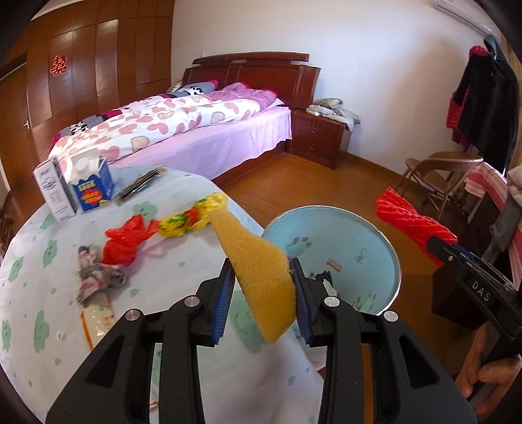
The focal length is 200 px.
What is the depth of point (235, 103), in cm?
130.4
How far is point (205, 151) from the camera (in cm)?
113.3
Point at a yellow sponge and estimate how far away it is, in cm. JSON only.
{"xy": [257, 270], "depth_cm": 10.0}
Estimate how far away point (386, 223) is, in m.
1.266
